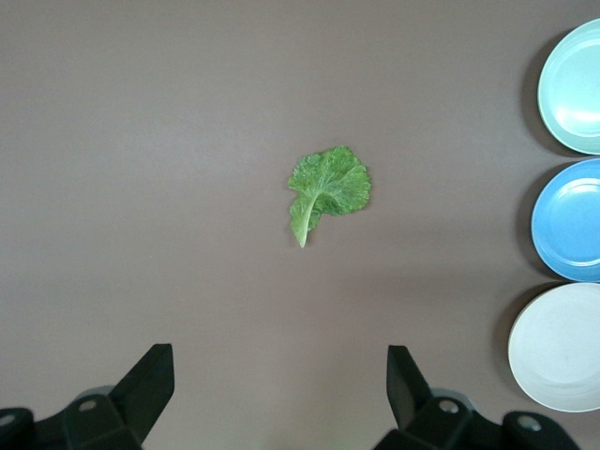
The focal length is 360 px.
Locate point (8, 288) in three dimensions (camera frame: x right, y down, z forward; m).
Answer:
(-0.533, 0.107, 0.653)

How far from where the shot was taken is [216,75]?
58.8 centimetres

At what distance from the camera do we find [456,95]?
57.7 cm

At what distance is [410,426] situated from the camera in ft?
0.315

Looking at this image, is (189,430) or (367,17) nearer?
(367,17)

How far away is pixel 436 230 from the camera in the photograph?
23.87 inches

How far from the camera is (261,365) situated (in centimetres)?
65.2

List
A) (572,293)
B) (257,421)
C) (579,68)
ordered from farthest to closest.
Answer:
(257,421), (572,293), (579,68)

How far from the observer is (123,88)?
23.51 inches

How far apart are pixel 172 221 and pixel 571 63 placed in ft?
2.246

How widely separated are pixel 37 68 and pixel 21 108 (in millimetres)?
72

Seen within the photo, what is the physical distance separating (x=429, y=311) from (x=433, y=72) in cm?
39.5

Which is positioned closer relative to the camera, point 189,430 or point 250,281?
point 250,281

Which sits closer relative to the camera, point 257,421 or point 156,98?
point 156,98

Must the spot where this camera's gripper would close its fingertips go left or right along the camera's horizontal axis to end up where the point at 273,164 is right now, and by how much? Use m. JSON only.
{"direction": "left", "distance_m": 0.039}

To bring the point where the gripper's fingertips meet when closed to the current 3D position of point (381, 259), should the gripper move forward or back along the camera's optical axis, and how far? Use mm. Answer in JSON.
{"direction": "forward", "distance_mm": 453}

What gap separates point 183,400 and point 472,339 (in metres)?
0.532

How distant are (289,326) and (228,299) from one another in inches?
4.62

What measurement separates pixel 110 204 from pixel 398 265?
0.507 m

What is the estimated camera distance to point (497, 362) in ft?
2.073

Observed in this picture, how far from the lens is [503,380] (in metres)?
0.635

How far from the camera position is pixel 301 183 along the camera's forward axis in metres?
0.599

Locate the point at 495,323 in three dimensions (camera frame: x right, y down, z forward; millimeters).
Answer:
(332, 164, 623)

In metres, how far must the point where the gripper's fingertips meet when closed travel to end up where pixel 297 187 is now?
0.456

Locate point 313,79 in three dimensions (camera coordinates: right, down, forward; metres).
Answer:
(0.017, -0.241, 0.583)

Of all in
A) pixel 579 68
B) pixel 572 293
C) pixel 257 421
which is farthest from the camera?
pixel 257 421

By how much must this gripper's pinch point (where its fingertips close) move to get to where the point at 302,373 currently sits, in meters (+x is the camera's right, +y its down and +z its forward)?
(0.009, 0.197, 0.486)
